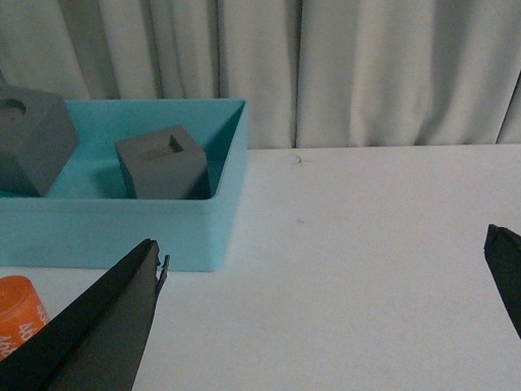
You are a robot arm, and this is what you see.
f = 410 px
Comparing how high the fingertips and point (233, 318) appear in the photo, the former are higher.
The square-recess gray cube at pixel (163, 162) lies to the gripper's left.
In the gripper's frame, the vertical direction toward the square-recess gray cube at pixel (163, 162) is down.
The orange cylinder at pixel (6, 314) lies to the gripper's left.
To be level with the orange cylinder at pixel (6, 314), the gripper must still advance 4.9 inches.
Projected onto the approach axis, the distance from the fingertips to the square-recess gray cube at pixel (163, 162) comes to 13.0 inches.
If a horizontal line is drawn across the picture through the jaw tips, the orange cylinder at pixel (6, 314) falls below it.
